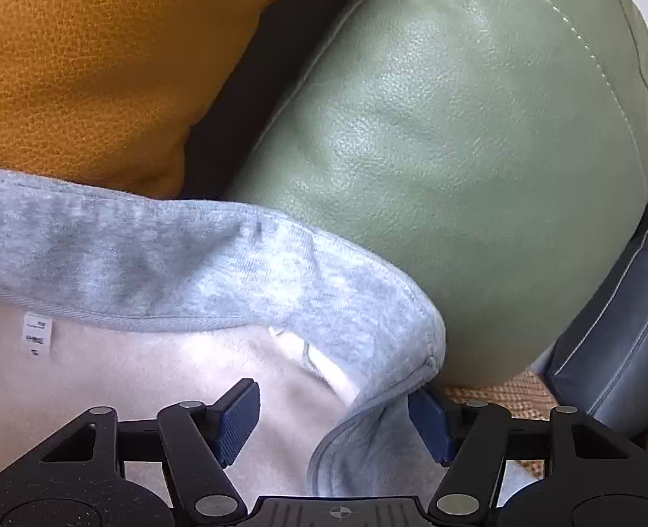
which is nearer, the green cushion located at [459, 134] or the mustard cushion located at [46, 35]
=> the mustard cushion
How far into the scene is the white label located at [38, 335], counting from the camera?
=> 12.9 centimetres
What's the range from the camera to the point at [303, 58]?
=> 18.8 centimetres
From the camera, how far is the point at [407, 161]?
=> 19.7 centimetres
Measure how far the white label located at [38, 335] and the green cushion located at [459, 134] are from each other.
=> 21.1 centimetres
